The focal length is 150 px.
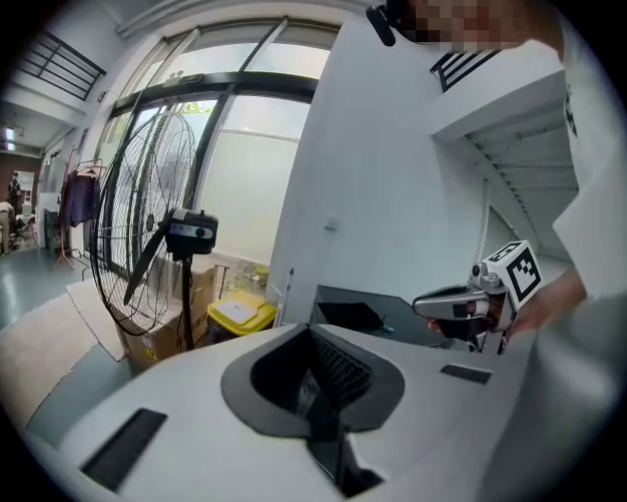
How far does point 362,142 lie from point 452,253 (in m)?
1.402

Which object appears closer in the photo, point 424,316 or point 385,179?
point 424,316

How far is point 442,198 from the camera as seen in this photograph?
3.785ft

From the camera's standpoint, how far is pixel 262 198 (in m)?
1.269

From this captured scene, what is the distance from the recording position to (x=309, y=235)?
1.063 meters

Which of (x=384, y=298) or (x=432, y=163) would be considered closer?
(x=384, y=298)

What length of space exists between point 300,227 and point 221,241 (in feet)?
2.656

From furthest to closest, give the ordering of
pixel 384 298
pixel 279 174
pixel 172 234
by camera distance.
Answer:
pixel 279 174 > pixel 384 298 > pixel 172 234

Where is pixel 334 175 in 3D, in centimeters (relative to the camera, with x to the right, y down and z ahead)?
(14.7, -53.7, 101.4)

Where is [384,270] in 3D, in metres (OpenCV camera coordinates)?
(0.579, 0.156, 1.177)

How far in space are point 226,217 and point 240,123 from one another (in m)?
0.952

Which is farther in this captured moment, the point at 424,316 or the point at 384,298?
the point at 384,298

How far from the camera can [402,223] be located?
1.136 metres

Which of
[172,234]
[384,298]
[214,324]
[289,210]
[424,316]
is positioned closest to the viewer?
[424,316]

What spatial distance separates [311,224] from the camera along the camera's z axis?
3.451 ft

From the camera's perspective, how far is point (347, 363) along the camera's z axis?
2.43 inches

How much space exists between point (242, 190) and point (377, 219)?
1170 millimetres

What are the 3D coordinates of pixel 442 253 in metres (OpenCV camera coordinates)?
(1.276, 0.019, 1.247)

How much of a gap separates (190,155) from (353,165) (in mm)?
1533

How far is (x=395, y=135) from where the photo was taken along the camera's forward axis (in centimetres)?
100.7

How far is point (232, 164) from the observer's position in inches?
46.86

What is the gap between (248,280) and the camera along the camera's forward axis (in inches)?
52.74

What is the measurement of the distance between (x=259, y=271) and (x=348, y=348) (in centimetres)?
137.8
